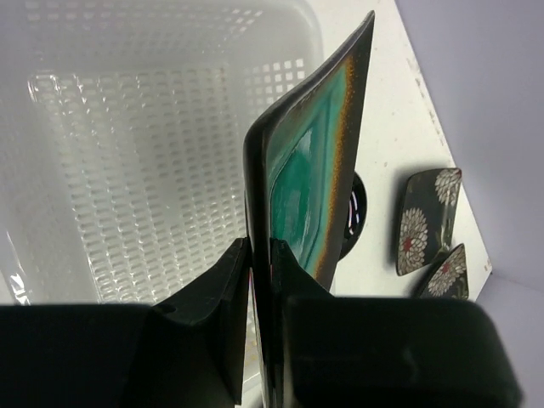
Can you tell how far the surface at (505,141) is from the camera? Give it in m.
0.569 m
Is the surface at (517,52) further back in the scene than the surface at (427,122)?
No
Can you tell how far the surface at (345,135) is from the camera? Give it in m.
0.230 m
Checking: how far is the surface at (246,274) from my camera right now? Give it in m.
0.118 m
